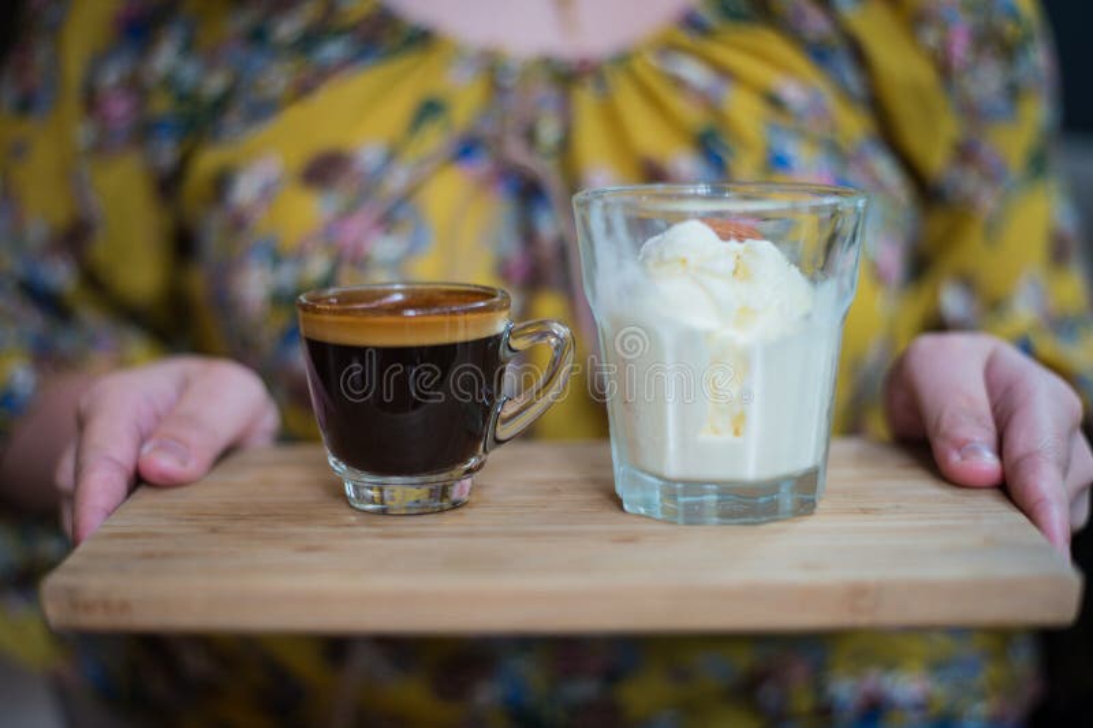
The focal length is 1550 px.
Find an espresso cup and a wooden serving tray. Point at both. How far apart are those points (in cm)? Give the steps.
Espresso cup: pixel (420, 387), depth ≈ 44.4 cm
Wooden serving tray: pixel (551, 555), depth ≈ 42.0 cm
Offset in the image plane ≈ 5.9 cm
Depth offset = 44.4 - 42.0 = 2.4 cm
Total distance = √(offset in the image plane² + depth offset²) = √(5.9² + 2.4²) = 6.4 cm
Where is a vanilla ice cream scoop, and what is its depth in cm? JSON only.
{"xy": [726, 283], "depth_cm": 42.7}
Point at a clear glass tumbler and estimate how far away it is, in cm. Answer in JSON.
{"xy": [719, 342], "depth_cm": 42.8}
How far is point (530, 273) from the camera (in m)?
0.597
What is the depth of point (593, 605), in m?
0.400
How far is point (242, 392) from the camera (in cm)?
52.2
